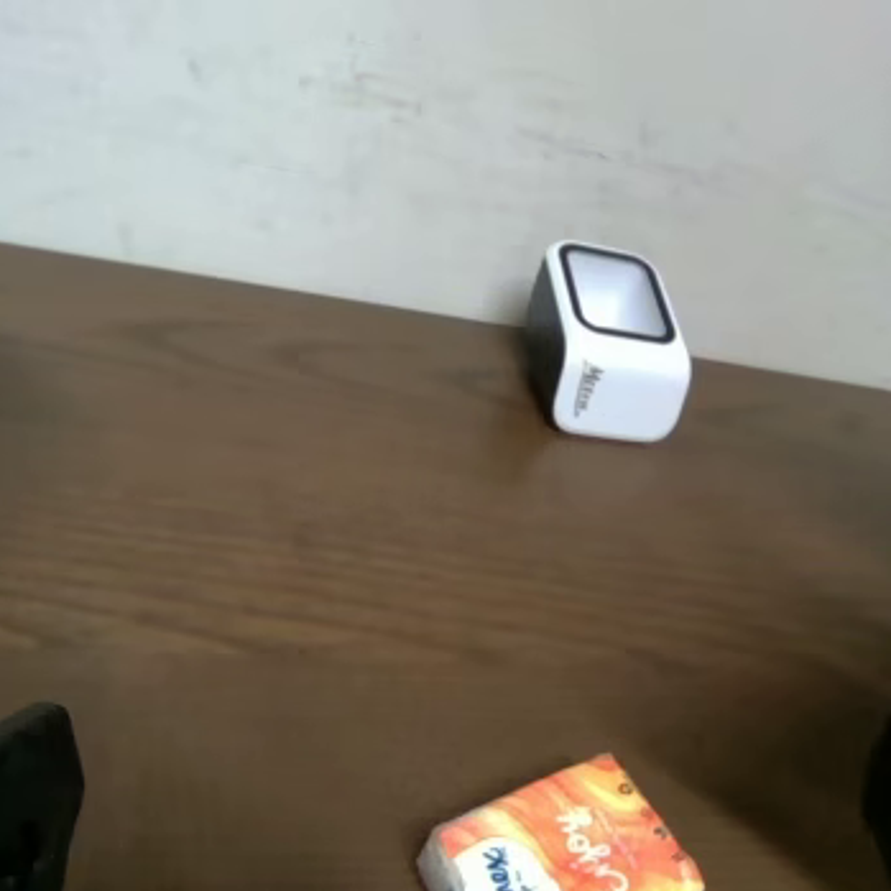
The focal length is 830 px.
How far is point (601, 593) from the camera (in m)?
0.402
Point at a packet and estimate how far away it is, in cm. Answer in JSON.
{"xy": [560, 853], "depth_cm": 25.1}
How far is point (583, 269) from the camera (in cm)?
53.7
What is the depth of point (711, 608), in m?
0.414
